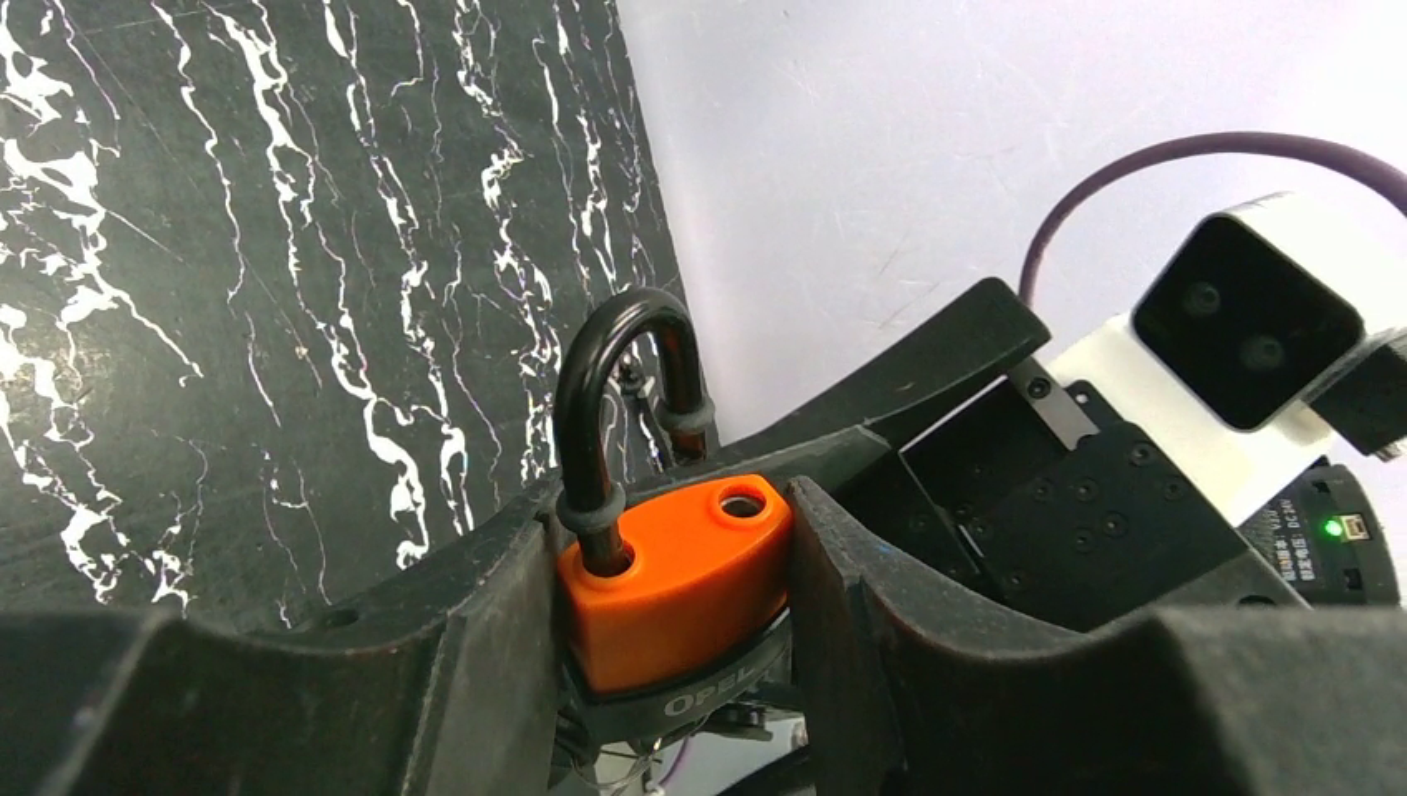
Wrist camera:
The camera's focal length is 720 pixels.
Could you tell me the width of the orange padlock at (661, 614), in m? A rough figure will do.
0.04
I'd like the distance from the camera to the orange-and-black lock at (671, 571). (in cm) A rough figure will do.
11
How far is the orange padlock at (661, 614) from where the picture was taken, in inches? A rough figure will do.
4
